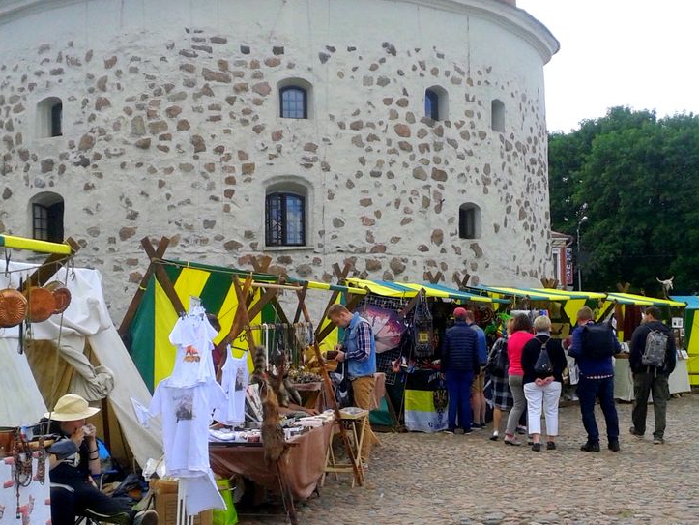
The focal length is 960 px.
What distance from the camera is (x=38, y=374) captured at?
8812 mm

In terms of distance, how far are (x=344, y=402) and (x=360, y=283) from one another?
2008 millimetres

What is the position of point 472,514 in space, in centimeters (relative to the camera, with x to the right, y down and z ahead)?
(100, 205, 769)

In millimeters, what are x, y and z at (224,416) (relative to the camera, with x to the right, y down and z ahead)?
(-1003, 1236, 7650)

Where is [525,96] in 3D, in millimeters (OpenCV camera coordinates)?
(3582, -3381, 19537)

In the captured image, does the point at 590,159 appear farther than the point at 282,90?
Yes

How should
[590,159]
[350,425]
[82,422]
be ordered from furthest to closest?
1. [590,159]
2. [350,425]
3. [82,422]

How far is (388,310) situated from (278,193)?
4612 millimetres

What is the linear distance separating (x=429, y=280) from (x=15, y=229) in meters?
7.40

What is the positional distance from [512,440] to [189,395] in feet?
19.5

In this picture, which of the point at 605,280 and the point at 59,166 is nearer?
the point at 59,166

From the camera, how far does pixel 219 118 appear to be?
641 inches

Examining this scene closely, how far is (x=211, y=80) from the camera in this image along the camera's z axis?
1630 cm

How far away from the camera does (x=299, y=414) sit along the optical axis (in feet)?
29.0

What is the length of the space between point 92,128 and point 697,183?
27248mm

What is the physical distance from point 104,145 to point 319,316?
4660 millimetres

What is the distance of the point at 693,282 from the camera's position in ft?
119

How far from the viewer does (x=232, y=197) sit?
16234mm

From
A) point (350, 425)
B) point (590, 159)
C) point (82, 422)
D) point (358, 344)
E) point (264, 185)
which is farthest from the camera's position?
point (590, 159)

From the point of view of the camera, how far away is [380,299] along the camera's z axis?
13136 mm

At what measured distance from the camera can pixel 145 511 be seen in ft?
20.7

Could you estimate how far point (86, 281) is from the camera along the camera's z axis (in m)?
9.26

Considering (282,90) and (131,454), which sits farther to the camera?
(282,90)
